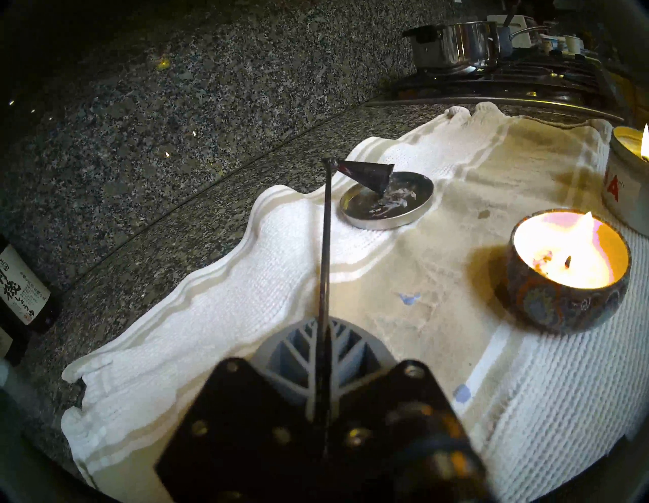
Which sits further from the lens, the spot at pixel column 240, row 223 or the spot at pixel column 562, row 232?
The spot at pixel column 240, row 223, I'd say.

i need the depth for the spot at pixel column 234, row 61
It's 15.5 in away.

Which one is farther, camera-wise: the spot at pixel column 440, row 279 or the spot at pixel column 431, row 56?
The spot at pixel column 431, row 56 is more distant.

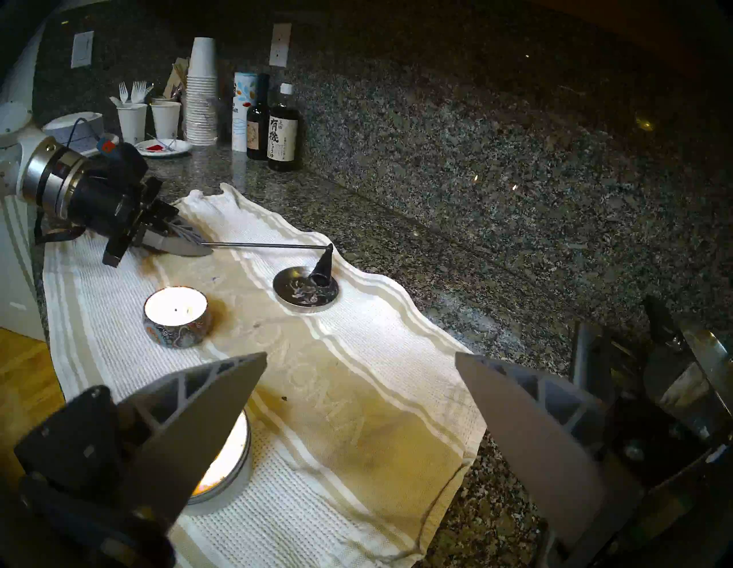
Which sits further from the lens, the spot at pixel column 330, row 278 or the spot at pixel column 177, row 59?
The spot at pixel column 177, row 59, I'd say.

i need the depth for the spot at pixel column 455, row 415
It's 9.9 in away.

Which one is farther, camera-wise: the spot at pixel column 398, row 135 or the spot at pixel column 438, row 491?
The spot at pixel column 398, row 135 is more distant.

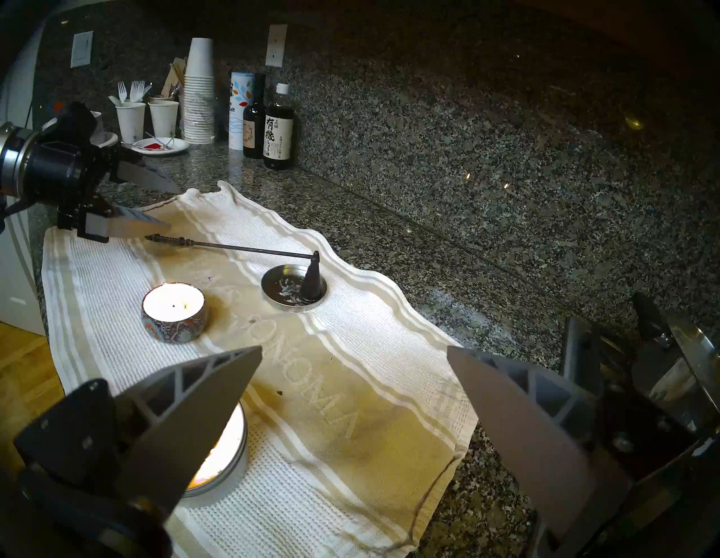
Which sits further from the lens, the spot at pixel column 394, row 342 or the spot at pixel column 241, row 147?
The spot at pixel column 241, row 147, I'd say.

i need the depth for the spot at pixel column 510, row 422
It's 2.9 in away.

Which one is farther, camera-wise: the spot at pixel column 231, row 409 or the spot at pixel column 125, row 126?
The spot at pixel column 125, row 126 is more distant.

